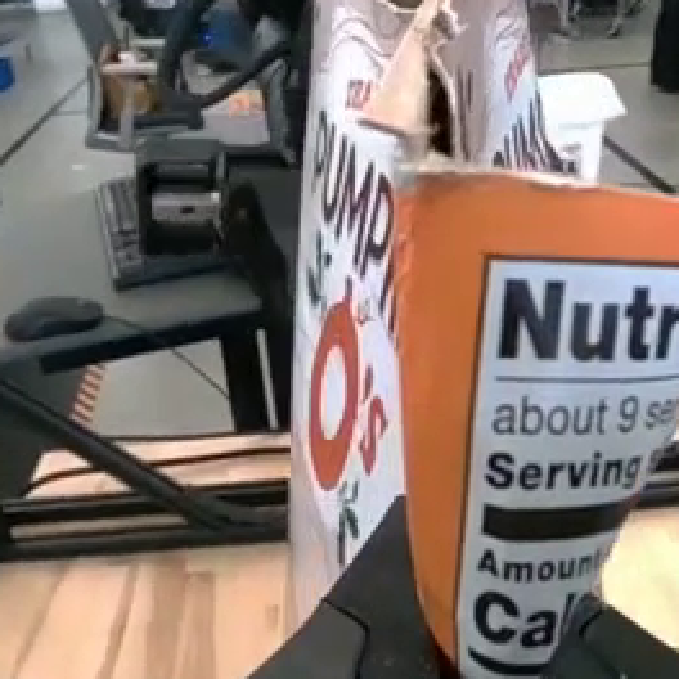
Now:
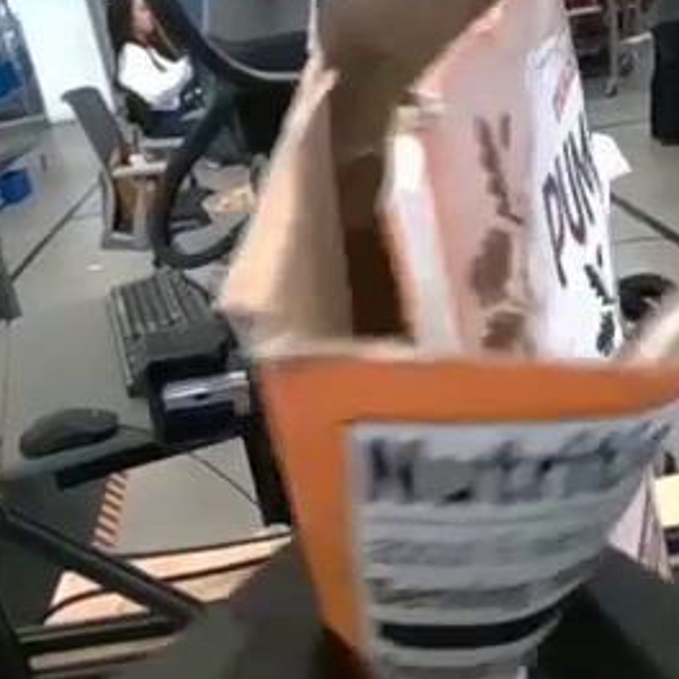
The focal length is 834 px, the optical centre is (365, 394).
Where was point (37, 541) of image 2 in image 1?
[27, 414]
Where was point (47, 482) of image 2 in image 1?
[32, 366]
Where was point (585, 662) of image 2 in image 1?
on the gripper
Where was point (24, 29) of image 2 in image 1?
out of view
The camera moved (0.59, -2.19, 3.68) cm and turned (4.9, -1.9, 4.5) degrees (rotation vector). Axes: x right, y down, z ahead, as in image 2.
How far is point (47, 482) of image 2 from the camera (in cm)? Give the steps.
In image 1: (32, 366)
Lens distortion: small
Without the rotation = (32, 366) rotated by (-4.9, 1.9, -4.5) degrees = (65, 462)
Parallax in y = 462 − 482 = -20 px
Pixels from centre = 462 − 394 = 68 px
Depth = (focal length × move down − pixels from centre × move ahead) ÷ parallax = (834 × (-2.19) − 68 × 3.68) ÷ (-20) = (-1826.46 − 250.24) ÷ (-20) = -2076.7 ÷ (-20) = 103.8 cm
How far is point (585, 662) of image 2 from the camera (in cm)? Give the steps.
In image 1: it moves with the camera, so can't triangulate
Estimated depth ≈ 7.8 cm
